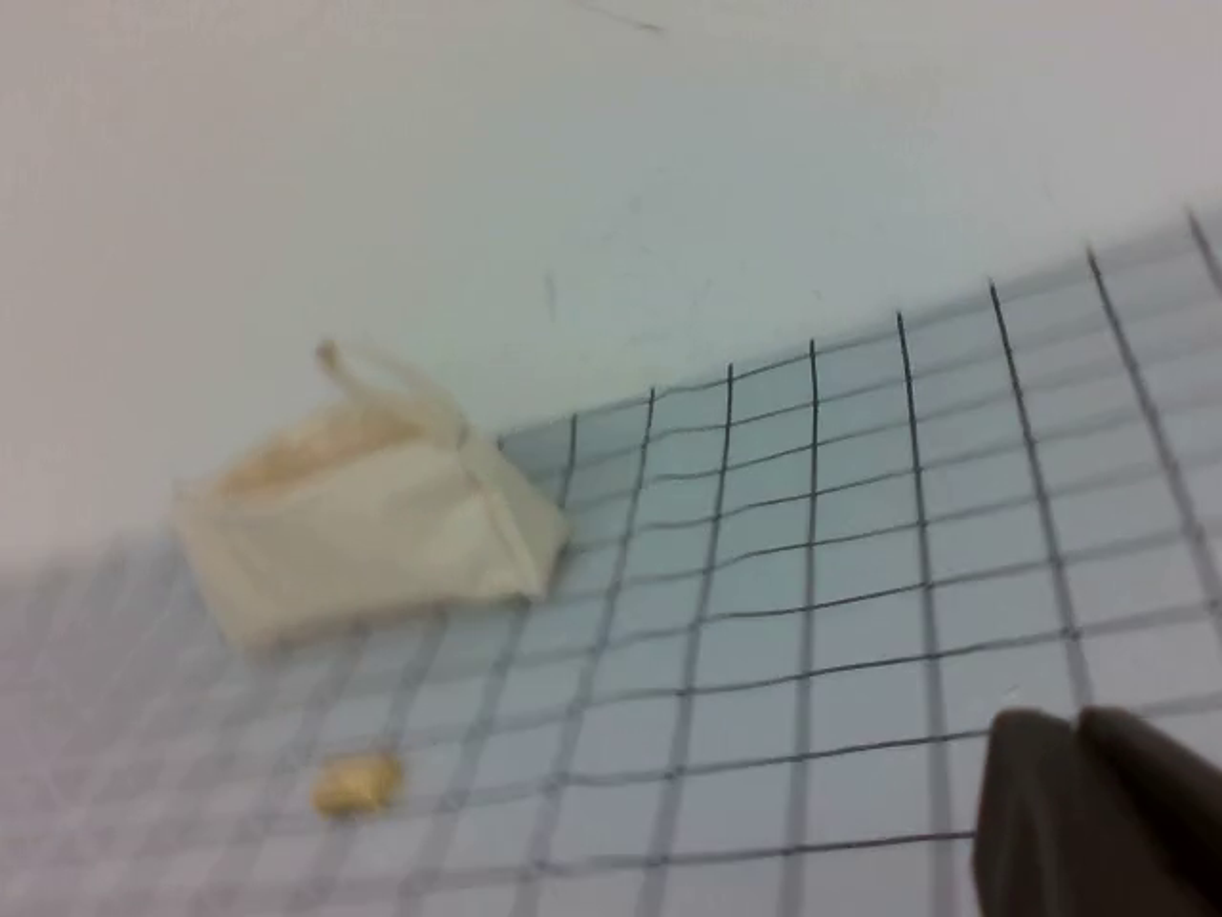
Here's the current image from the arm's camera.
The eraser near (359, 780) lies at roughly 500 mm from the camera.
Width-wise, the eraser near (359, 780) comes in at 41 mm.
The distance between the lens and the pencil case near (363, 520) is 541 mm.
